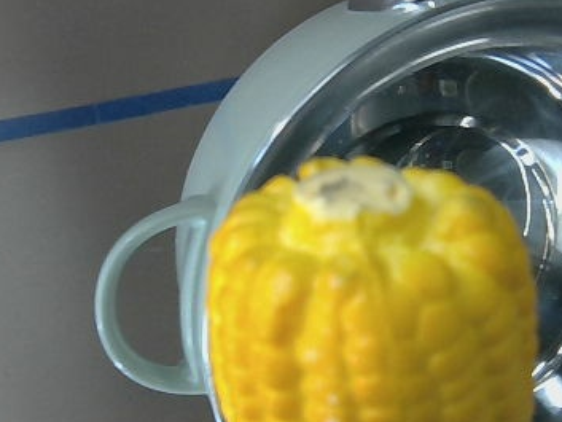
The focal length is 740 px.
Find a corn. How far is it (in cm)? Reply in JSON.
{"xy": [371, 298], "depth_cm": 10.4}
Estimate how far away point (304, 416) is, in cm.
11.1
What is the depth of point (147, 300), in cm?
39.0
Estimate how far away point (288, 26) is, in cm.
36.5
